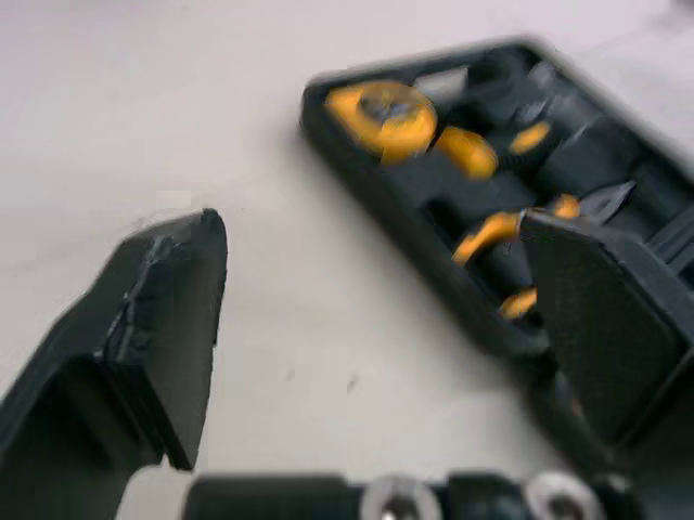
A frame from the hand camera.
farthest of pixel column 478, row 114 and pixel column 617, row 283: pixel column 478, row 114
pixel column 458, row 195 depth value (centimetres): 21.9
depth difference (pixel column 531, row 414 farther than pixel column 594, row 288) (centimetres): 10.8
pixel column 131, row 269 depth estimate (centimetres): 6.4
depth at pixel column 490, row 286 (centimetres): 19.7
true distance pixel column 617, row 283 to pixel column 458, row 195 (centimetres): 16.0
